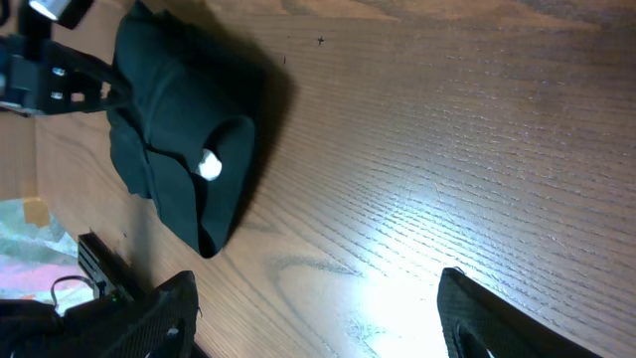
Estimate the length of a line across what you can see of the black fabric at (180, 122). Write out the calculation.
Actual size ~ 20.6 cm
Opposite edges: (164, 223), (195, 28)
Apparent size = sqrt((195 - 164)**2 + (223 - 28)**2) = 197 px
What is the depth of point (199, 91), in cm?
26.5
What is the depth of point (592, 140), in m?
0.153
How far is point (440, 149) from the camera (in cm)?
19.7
